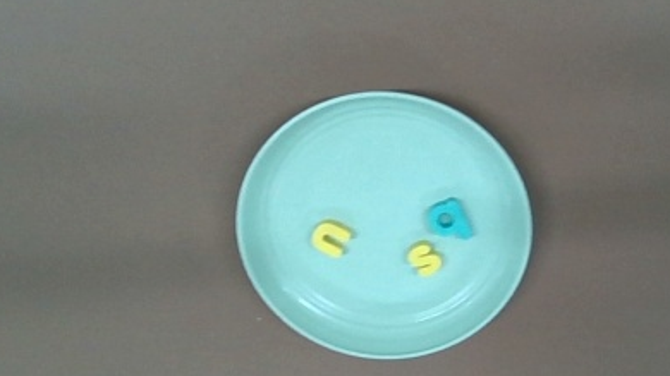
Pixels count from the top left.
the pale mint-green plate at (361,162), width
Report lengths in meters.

0.198

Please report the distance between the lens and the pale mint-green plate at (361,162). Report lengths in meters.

0.451

